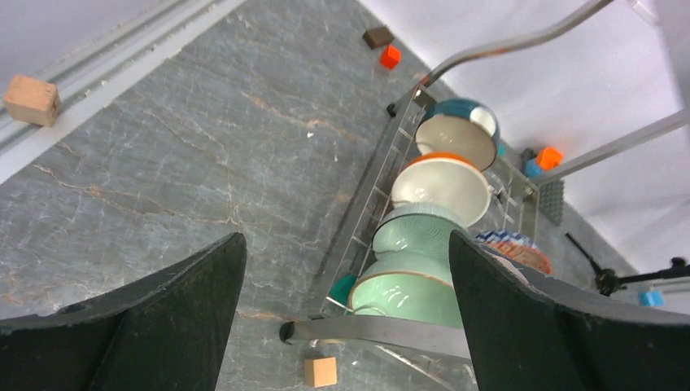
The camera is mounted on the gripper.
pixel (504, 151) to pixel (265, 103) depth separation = 10.9in
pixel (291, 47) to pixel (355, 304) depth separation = 6.0in
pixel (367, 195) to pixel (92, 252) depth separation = 6.2in
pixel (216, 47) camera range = 17.6in
